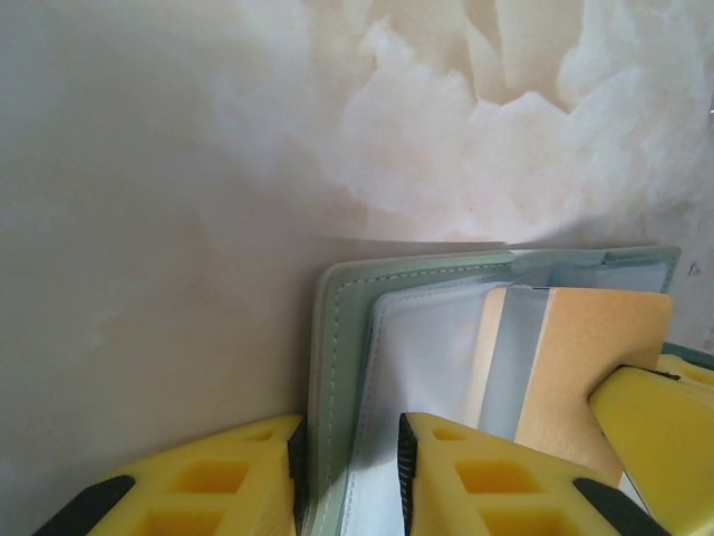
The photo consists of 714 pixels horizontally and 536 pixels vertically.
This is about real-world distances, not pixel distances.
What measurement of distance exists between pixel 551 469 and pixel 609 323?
0.060 m

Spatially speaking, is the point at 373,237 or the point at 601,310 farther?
the point at 601,310

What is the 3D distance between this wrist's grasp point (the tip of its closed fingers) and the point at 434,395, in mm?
23

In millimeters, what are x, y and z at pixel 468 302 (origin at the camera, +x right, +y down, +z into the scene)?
(28, 7, 103)

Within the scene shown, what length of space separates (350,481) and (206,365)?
42 mm

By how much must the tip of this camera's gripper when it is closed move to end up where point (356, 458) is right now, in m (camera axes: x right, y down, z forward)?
(0.001, 0.005, -0.001)

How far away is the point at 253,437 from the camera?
7.8cm

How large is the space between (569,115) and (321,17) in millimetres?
73

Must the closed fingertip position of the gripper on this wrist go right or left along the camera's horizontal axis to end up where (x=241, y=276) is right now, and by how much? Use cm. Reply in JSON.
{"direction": "left", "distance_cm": 1.9}

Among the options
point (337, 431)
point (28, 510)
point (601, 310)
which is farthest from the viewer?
point (601, 310)

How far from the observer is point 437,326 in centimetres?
9.8

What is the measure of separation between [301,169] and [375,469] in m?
0.067

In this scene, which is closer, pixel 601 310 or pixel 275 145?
pixel 275 145

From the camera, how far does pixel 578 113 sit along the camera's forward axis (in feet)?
0.365

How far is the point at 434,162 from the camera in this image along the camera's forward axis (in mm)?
89

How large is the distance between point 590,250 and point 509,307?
41 millimetres

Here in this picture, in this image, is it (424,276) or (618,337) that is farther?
(618,337)

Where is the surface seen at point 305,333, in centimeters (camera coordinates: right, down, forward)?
(-0.9, 1.2, 8.5)

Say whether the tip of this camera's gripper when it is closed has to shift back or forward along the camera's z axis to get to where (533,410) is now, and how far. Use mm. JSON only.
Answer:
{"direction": "forward", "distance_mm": 21}

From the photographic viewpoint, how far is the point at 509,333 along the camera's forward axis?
11.2 centimetres

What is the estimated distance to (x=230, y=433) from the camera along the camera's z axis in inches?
3.07

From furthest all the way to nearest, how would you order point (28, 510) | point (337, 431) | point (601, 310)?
point (601, 310) > point (337, 431) > point (28, 510)

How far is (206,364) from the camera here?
0.075m

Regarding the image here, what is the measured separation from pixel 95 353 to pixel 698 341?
282 mm

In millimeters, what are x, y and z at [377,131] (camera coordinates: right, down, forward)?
(5, -25, 79)

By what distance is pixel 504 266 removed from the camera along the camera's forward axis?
4.24 inches

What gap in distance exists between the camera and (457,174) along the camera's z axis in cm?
9.4
